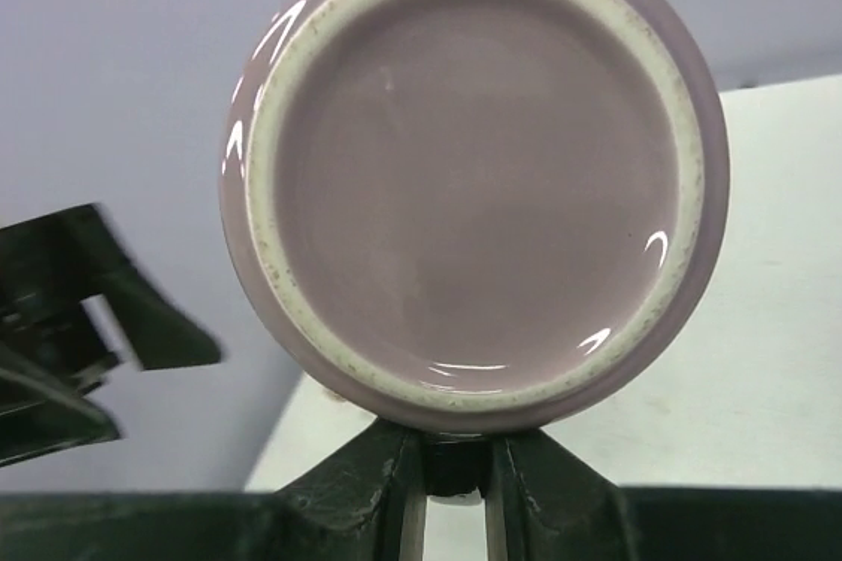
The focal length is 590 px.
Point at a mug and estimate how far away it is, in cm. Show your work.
Pixel: (476, 172)
Opposite edges: (221, 198), (726, 198)
Size in the image = 726 - 221 = 505 px
Physical size ~ 8.0 cm
Distance = focal length * physical size / size in the image = 590 * 8.0 / 505 = 9.3 cm
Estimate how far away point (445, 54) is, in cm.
9.1
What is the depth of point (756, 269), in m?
0.496
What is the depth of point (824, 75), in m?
0.557
